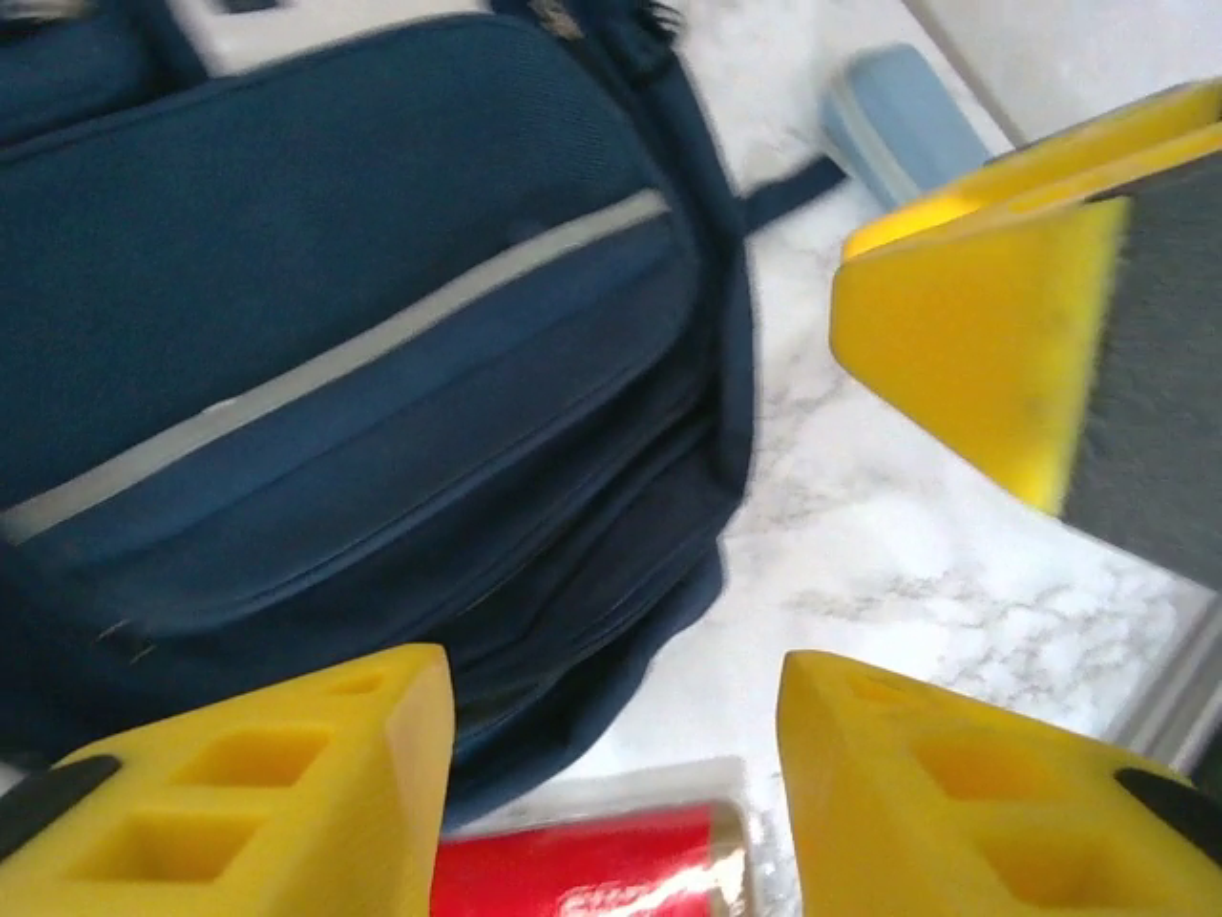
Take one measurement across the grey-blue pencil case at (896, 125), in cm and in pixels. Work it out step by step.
Actual size ~ 8.0 cm
Edges: (839, 165), (947, 90)
Apparent size = sqrt((947 - 839)**2 + (165 - 90)**2) = 131 px
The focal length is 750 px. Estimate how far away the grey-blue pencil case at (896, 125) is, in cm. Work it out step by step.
Distance = focal length * actual size / apparent size = 750 * 8.0 / 131 = 45.8 cm
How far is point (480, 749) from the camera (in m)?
0.225
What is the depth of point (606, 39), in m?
0.330
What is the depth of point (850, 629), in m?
0.350
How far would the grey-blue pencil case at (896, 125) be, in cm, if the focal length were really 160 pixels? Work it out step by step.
Distance = focal length * actual size / apparent size = 160 * 8.0 / 131 = 9.8 cm
